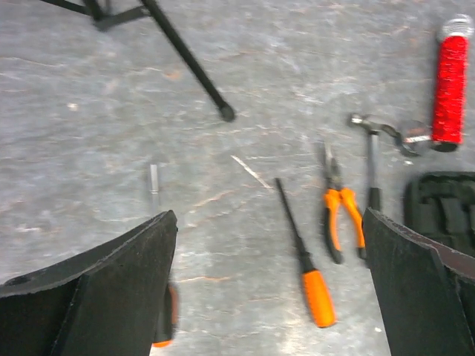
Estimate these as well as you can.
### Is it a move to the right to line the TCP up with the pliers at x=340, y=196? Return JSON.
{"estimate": true}

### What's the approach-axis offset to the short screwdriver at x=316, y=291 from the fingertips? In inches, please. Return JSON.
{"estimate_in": 2.2}

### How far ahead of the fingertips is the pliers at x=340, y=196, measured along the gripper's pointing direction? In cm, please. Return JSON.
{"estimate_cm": 16.7}

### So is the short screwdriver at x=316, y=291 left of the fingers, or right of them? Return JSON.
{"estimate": "right"}

